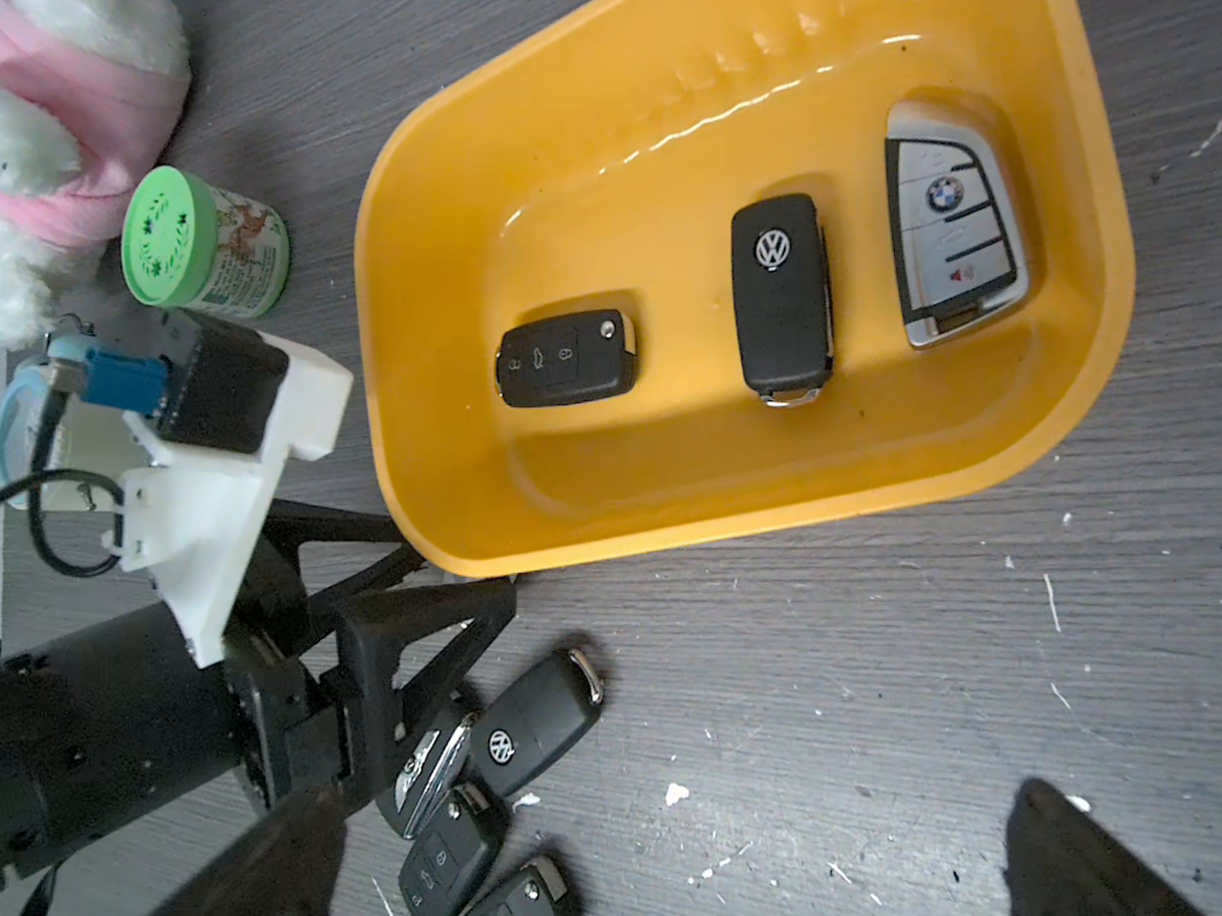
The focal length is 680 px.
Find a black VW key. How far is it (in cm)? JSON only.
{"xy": [784, 293], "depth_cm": 23.4}
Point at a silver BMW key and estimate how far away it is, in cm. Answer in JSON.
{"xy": [960, 239], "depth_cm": 21.1}
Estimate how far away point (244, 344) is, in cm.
19.0
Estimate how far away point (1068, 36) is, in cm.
15.8
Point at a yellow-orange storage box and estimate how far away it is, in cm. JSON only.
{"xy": [800, 78], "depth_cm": 24.6}
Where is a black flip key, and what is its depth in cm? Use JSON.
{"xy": [569, 356], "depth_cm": 27.1}
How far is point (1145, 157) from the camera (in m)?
0.205
